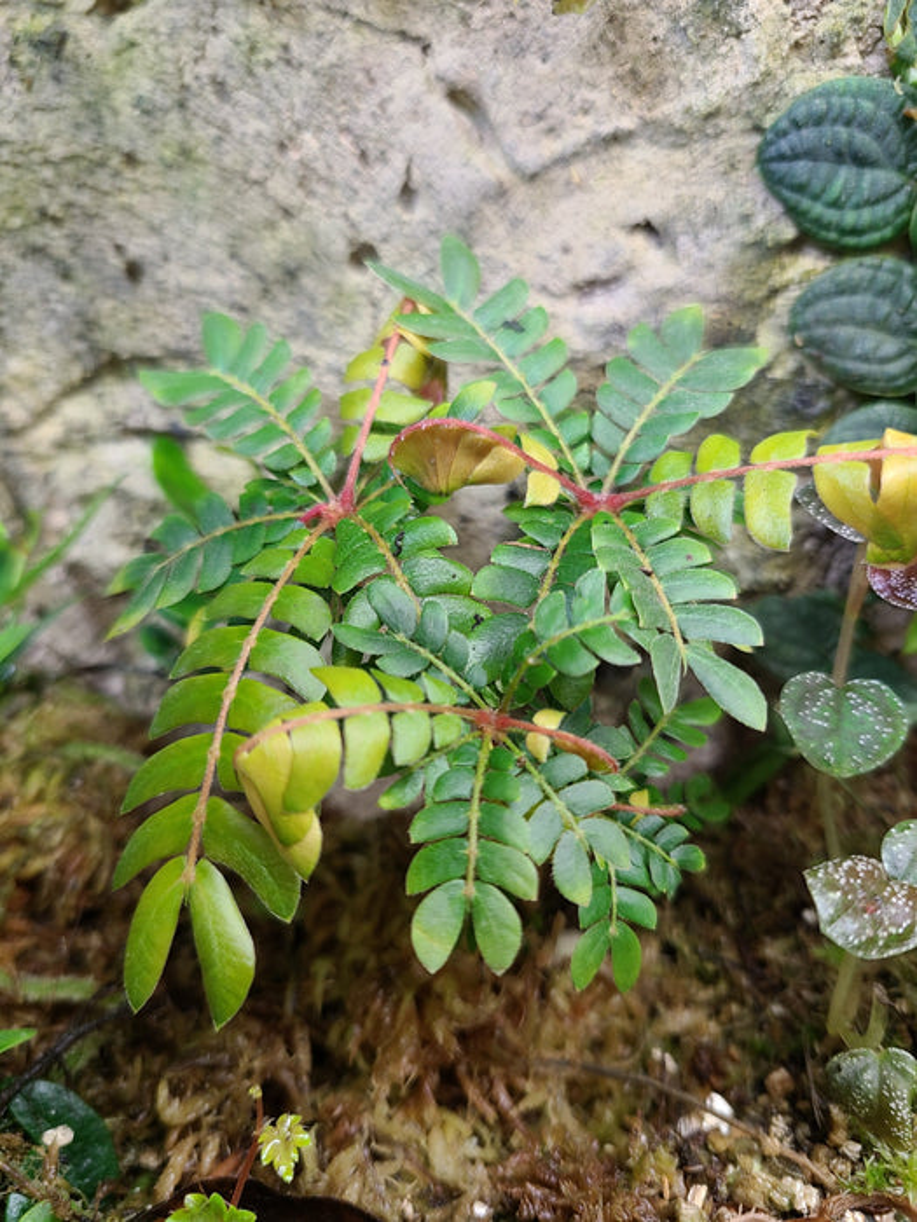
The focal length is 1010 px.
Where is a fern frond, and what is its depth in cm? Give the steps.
Pixel: (502, 351)
Edge pixels: (378, 264), (587, 466)
Apparent span = √((587 − 378)² + (466 − 264)²) = 291 px
Real span ≈ 4.2 cm
Distance = focal length × real span / apparent span = 1010 × 4.2 / 291 = 14.6 cm
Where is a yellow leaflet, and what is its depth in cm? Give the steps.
Pixel: (715, 491)
Edge pixels: (711, 538), (718, 433)
Apparent span = √((718 − 711)² + (538 − 433)²) = 105 px
Real span ≈ 1.4 cm
Distance = focal length × real span / apparent span = 1010 × 1.4 / 105 = 13.5 cm
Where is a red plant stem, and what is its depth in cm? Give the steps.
Pixel: (456, 711)
Edge pixels: (247, 739), (617, 763)
Apparent span = √((617 − 247)² + (763 − 739)²) = 371 px
Real span ≈ 4.3 cm
Distance = focal length × real span / apparent span = 1010 × 4.3 / 371 = 11.7 cm
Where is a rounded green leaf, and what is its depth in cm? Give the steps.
Pixel: (220, 943)
Edge pixels: (206, 861), (227, 1022)
Apparent span = √((227 − 206)² + (1022 − 861)²) = 162 px
Real span ≈ 1.8 cm
Distance = focal length × real span / apparent span = 1010 × 1.8 / 162 = 11.2 cm
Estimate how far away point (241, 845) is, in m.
0.115
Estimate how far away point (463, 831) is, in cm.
11.5
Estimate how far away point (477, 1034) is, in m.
0.152
